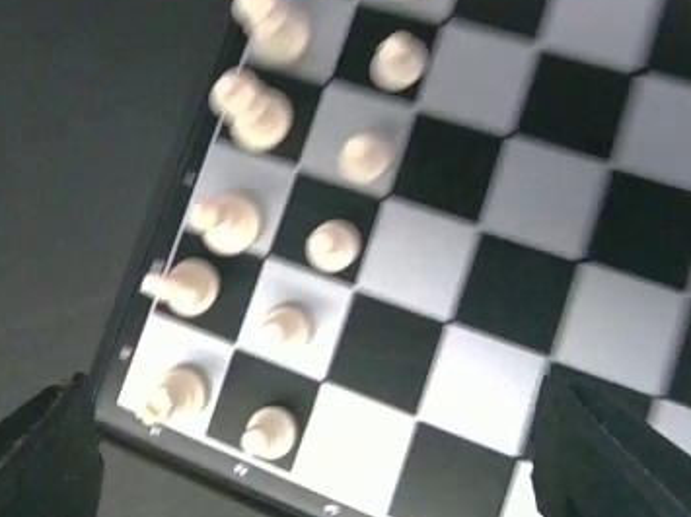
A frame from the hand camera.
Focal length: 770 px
How much distance separates the camera from the board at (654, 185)? Roughly is fine.
23 centimetres.

What's the sideways correction so the jaws line up with the board? Roughly is fine.
Right 11 centimetres.

